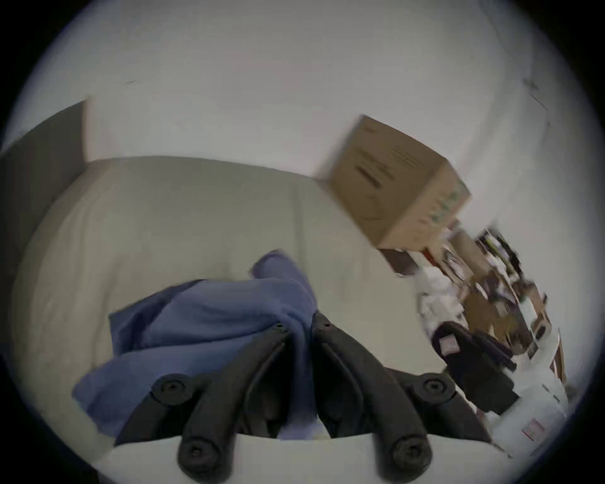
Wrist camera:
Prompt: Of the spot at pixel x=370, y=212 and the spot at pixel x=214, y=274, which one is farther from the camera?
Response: I think the spot at pixel x=370, y=212.

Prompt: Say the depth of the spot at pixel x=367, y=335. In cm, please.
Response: 43cm from the camera.

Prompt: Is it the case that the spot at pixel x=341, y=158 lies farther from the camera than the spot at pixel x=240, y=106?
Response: Yes.

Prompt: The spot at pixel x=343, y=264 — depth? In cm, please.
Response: The spot at pixel x=343, y=264 sits about 60cm away.

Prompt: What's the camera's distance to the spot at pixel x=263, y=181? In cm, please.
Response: Maybe 79cm.

